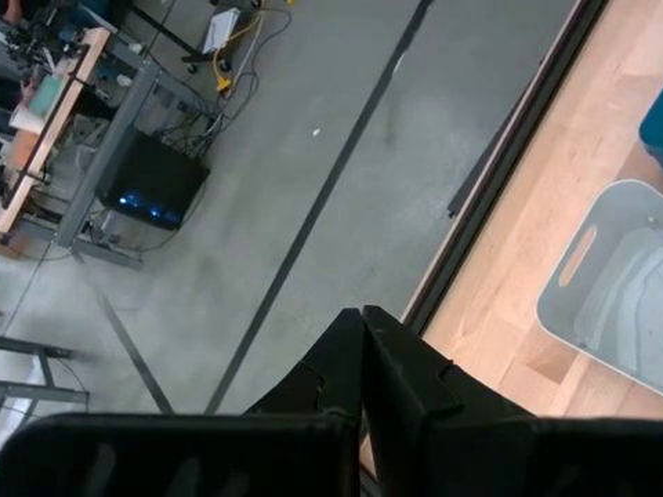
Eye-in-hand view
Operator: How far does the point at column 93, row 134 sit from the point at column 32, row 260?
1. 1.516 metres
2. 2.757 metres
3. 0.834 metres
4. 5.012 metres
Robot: 2
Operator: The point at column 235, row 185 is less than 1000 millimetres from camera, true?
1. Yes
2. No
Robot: 2
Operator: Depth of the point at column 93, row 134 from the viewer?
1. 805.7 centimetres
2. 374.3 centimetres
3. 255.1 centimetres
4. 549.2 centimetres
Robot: 3
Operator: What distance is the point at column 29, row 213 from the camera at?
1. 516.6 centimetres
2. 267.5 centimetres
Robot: 2
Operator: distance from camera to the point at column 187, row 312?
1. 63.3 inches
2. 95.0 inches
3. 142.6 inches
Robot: 2
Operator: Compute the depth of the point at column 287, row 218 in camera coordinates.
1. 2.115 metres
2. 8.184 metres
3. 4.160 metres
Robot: 1
